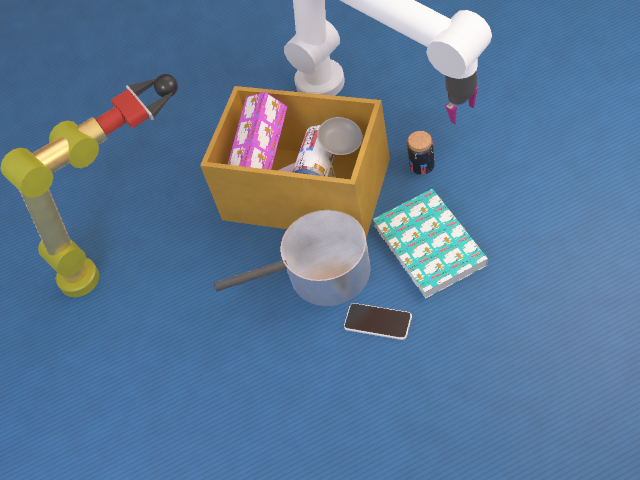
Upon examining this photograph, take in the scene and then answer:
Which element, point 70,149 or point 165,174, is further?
point 165,174

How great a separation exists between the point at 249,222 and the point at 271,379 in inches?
17.61

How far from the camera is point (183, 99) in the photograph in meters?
2.677

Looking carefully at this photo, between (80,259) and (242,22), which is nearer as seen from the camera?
(80,259)

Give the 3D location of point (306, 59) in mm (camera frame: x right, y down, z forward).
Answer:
(-35, -474, 2470)

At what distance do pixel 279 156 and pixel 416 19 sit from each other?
1.831 feet

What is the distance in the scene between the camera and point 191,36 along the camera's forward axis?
2826 millimetres

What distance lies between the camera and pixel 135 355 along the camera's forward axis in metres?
2.210

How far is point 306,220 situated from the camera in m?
2.238

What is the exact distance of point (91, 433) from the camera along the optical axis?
2109 millimetres

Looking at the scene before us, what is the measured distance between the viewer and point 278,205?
7.465 ft

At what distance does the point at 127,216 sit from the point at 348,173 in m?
0.588

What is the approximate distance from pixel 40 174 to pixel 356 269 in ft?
2.376

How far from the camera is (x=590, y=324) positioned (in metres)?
2.073

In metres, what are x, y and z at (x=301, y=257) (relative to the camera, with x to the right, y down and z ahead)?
(-0.045, 0.043, 2.293)

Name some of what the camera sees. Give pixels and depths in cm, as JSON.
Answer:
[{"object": "phone", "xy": [378, 321], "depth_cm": 215.1}, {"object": "book", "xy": [430, 243], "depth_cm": 222.7}]

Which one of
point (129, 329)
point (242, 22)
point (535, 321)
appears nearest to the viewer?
point (535, 321)

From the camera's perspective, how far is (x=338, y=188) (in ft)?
7.052
